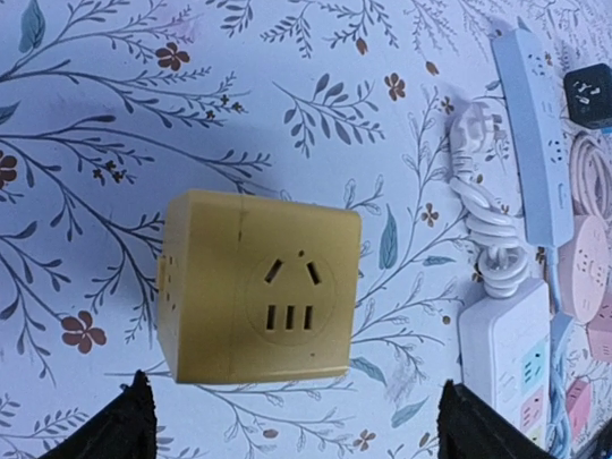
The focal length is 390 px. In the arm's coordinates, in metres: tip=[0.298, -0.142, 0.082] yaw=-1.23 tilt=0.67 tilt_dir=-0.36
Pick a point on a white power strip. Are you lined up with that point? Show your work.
White power strip: pixel (504, 331)
Spot straight below the gripper: (268, 383)
Gap right in the image ≈ 0.170 m
Gap up in the image ≈ -0.017 m (as if seen from straight overhead; perspective puts the point's pixel above the landing spot)
Image right, in the arm's axes = (cos(yaw), sin(yaw)) = (cos(-1.23), sin(-1.23)) = (0.334, -0.942)
Image up, in the arm's axes = (-sin(yaw), cos(yaw)) = (0.942, 0.334)
Move = gap right × image right + gap up × image up = 0.170 × (0.334, -0.942) + (-0.017) × (0.942, 0.334) = (0.041, -0.166) m
Goal = tip + move = (0.298, -0.142) + (0.041, -0.166) = (0.339, -0.308) m
Length of the move = √(0.041² + (-0.166)²) = 0.171 m
Lined up (within 0.02 m)? 0.171 ≥ 0.02, so no
